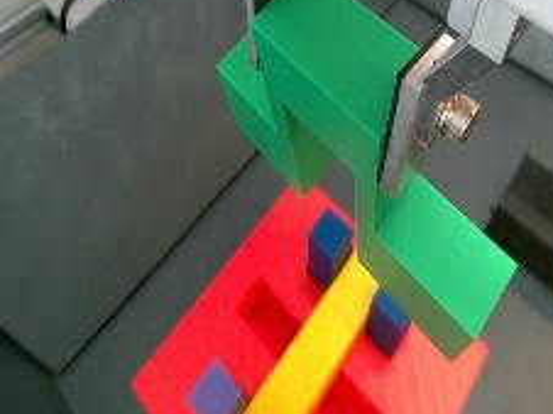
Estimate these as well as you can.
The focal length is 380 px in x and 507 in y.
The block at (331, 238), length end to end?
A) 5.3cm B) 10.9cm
A)
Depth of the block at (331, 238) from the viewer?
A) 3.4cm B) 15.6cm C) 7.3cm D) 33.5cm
D)
